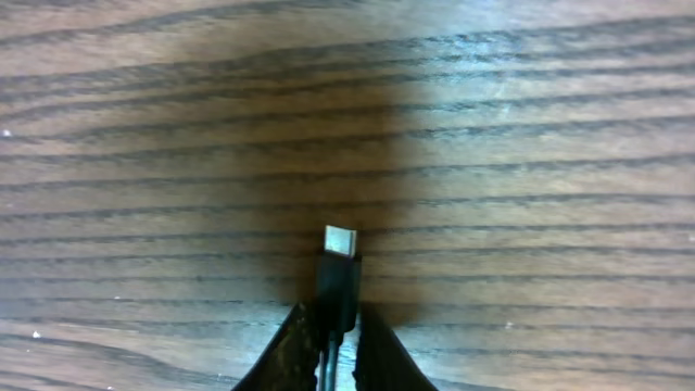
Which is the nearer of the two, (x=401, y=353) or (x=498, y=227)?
(x=401, y=353)

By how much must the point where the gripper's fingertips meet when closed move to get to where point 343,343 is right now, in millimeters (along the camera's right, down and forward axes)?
(0, 7, 3)

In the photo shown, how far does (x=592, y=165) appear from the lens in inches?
3.38

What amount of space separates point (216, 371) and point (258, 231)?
1.82 inches

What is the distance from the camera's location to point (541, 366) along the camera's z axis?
0.325 feet

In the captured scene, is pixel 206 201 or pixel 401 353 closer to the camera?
pixel 401 353

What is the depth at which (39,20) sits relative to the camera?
83 mm

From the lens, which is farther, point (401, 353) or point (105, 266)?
point (105, 266)

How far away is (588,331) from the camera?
0.096m

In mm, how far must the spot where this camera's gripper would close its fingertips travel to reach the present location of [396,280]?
18

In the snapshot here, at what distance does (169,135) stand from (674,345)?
0.146 m

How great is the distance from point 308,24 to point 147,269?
0.077m

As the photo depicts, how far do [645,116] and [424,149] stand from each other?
0.053m

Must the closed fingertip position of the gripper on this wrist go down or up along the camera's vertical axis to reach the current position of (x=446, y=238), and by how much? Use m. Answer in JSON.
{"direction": "up", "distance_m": 0.023}

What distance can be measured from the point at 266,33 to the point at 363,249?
58 millimetres

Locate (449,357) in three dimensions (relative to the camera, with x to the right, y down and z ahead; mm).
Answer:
(30, 46, 99)

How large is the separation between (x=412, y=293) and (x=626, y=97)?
0.070 m

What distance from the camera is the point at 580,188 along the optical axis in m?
0.087

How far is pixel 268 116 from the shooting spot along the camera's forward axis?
0.086 m

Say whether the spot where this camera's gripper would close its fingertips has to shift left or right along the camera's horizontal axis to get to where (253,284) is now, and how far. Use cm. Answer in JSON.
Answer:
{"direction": "left", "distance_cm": 2.5}

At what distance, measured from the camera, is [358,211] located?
9.0 centimetres

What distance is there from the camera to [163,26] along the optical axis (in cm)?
8.2

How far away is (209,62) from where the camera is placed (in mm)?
84

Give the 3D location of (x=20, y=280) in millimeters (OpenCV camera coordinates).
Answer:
(-92, 25, 99)

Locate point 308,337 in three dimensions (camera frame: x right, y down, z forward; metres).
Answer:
(-0.008, 0.031, 0.075)
